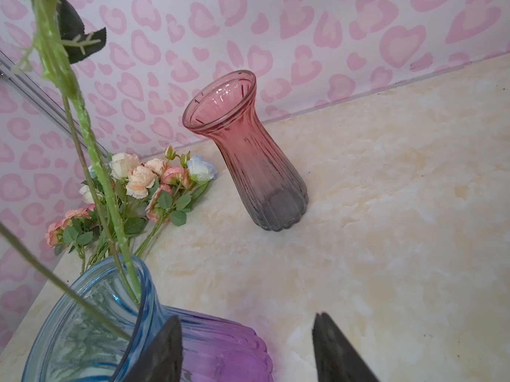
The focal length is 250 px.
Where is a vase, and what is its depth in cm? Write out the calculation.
Location: (269, 206)
Edge pixels: (211, 83), (279, 230)
Size in pixels = √((279 - 211)² + (230 - 83)²) = 162 px
True size ≈ 22.3 cm
Depth = focal length × true size / size in pixels = 250 × 22.3 / 162 = 34.4 cm
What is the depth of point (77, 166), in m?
0.82
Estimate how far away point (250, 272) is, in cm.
38.8
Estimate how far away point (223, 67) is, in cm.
56.7
